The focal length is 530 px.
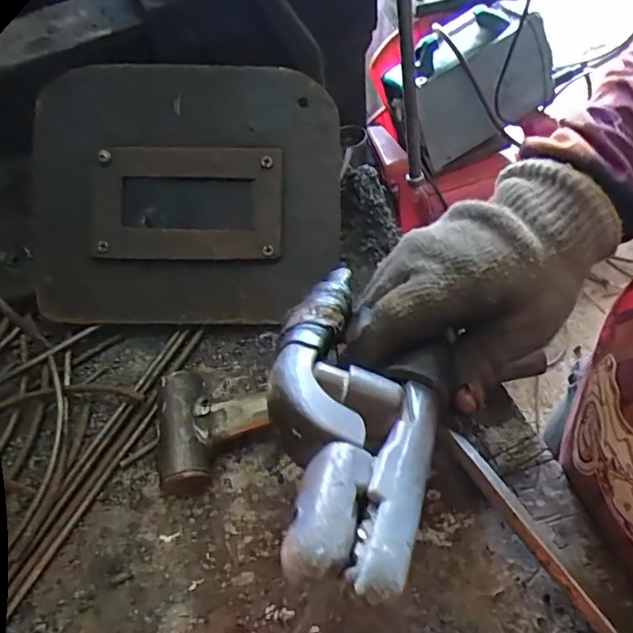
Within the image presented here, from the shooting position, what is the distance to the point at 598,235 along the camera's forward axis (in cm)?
27.1

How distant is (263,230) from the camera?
375mm

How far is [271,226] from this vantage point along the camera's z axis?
0.373m

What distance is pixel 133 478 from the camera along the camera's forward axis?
1.108ft

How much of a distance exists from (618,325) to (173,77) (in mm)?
332

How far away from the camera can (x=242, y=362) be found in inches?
14.79

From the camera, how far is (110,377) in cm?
37.9

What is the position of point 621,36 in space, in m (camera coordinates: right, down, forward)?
(1.190, -1.093, 2.077)

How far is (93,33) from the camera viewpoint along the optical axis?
0.376m

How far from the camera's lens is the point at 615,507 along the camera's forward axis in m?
0.258

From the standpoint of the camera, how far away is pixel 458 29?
1.201 metres

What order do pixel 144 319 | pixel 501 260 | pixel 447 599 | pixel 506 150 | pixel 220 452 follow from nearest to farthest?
pixel 501 260
pixel 447 599
pixel 220 452
pixel 144 319
pixel 506 150

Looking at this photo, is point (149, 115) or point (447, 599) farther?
point (149, 115)

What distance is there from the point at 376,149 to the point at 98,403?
114.3cm

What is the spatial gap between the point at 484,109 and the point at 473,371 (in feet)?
4.034

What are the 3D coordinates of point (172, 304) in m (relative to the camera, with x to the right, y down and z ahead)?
(-0.102, -0.008, 0.376)

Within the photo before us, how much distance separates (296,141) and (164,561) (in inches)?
11.23

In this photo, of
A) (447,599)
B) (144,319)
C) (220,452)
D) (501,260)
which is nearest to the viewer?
(501,260)

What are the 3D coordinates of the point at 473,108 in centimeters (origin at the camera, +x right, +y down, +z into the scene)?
(38.7, -51.3, 131.0)

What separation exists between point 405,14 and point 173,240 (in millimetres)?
305

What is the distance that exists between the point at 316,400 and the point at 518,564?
17.0cm

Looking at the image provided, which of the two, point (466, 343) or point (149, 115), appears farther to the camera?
point (149, 115)
